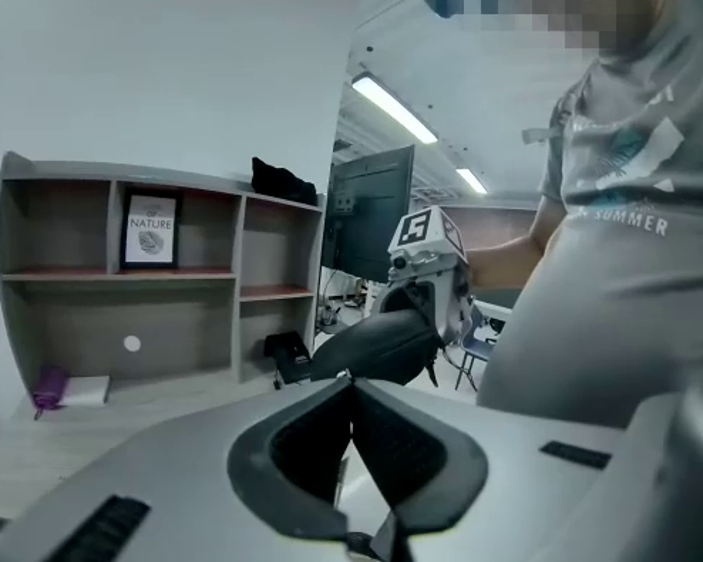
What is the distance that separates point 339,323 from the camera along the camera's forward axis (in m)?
1.549

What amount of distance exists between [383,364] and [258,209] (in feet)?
2.214

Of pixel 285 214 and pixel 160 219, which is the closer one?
pixel 160 219

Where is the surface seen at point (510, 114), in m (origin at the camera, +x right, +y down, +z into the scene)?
(1.761, -1.835, 1.679)

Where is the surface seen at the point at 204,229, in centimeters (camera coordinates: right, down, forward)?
(-44.3, -15.4, 55.8)

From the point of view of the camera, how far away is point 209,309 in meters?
0.609

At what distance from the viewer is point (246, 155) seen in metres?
0.591

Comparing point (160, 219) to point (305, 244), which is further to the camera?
point (305, 244)

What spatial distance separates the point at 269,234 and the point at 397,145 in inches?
114.66

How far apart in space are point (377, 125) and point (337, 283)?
2.633m

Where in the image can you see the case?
[380,345]

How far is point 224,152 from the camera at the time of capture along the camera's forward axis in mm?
542

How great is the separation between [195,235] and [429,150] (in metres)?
3.299

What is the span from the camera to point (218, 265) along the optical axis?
607 millimetres

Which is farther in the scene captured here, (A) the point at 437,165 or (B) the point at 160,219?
(A) the point at 437,165

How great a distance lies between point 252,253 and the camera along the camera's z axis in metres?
0.680

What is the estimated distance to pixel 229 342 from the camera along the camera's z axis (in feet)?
2.197

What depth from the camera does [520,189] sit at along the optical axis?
3362mm
